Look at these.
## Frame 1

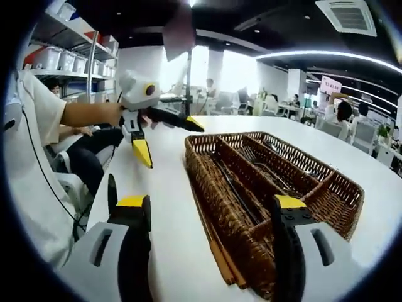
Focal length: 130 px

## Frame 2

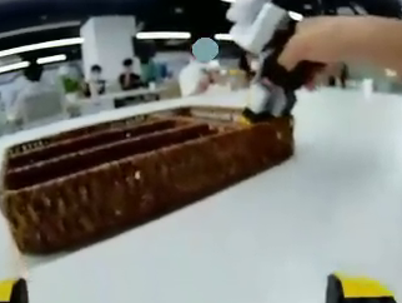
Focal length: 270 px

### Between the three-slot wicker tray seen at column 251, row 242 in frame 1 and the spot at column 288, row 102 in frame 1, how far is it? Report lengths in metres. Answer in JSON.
{"answer_m": 4.38}

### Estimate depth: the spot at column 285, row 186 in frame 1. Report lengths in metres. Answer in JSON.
{"answer_m": 0.21}

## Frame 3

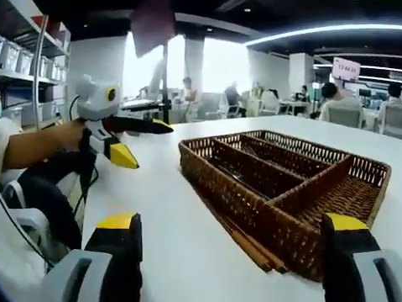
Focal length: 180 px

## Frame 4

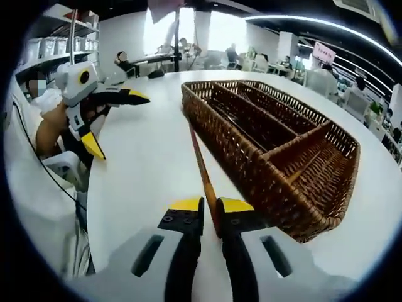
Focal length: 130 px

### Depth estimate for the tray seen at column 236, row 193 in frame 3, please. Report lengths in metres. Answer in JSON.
{"answer_m": 0.19}

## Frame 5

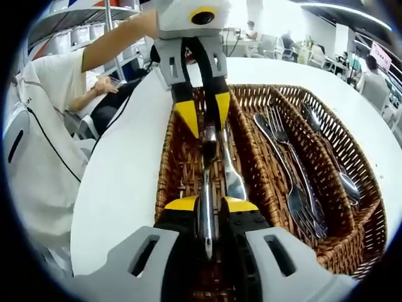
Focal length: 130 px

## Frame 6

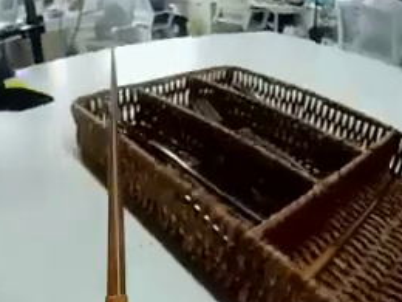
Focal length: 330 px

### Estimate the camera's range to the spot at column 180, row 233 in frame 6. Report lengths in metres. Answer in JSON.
{"answer_m": 0.21}

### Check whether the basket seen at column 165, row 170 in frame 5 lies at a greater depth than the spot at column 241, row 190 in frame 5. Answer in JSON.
{"answer": false}

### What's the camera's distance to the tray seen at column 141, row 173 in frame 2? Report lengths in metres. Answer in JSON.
{"answer_m": 0.21}

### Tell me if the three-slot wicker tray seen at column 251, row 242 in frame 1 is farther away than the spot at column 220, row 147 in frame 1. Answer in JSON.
{"answer": false}

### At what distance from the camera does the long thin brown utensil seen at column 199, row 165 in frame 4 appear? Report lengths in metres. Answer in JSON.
{"answer_m": 0.17}

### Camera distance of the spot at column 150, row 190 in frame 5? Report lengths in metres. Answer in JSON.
{"answer_m": 0.15}

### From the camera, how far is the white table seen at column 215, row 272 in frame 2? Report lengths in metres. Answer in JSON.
{"answer_m": 0.15}

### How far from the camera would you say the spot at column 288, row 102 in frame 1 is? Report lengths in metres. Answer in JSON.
{"answer_m": 3.49}

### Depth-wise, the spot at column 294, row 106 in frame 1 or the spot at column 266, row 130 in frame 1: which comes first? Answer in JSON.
{"answer": "spot at column 266, row 130 in frame 1"}

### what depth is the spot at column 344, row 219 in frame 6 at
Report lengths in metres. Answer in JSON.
{"answer_m": 0.25}

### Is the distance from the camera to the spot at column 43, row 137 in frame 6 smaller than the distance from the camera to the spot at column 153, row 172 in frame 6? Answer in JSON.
{"answer": false}

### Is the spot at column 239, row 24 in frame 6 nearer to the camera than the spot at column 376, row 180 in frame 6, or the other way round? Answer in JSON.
{"answer": "spot at column 376, row 180 in frame 6"}

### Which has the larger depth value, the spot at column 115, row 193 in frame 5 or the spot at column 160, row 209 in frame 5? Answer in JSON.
{"answer": "spot at column 115, row 193 in frame 5"}

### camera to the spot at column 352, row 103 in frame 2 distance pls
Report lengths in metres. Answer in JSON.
{"answer_m": 0.87}

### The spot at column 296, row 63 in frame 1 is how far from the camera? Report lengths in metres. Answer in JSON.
{"answer_m": 3.56}

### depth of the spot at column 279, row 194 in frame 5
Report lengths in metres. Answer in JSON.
{"answer_m": 0.12}

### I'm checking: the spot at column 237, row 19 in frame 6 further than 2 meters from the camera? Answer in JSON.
{"answer": true}

